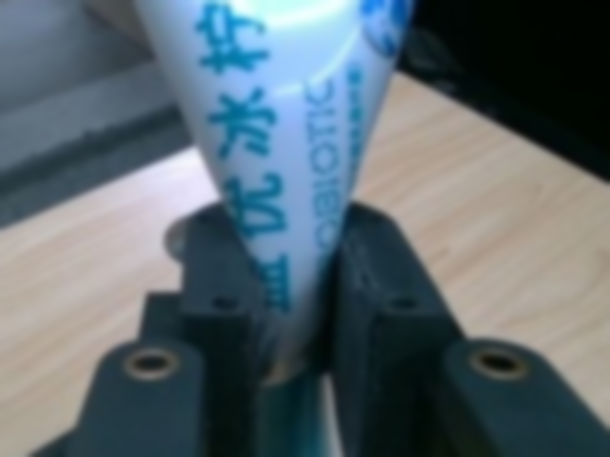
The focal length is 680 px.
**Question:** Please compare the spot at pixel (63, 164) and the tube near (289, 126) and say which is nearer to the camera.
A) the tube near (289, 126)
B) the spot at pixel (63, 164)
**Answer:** A

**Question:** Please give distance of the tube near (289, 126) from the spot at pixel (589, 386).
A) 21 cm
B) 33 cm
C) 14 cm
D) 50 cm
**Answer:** B

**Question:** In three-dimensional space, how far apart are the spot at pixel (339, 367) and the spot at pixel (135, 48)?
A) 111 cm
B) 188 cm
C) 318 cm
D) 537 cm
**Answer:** B

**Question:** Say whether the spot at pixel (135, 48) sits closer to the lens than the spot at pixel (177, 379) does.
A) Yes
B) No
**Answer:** B

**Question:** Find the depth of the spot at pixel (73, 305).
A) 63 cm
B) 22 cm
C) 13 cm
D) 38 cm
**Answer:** D

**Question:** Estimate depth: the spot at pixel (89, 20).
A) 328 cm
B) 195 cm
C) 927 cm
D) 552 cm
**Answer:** B

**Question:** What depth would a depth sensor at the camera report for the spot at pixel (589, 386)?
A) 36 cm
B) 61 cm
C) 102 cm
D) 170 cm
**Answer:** A

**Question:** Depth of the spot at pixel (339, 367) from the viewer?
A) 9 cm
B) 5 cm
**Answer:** A

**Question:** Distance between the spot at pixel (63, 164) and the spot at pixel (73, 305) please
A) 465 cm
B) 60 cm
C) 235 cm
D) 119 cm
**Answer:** D

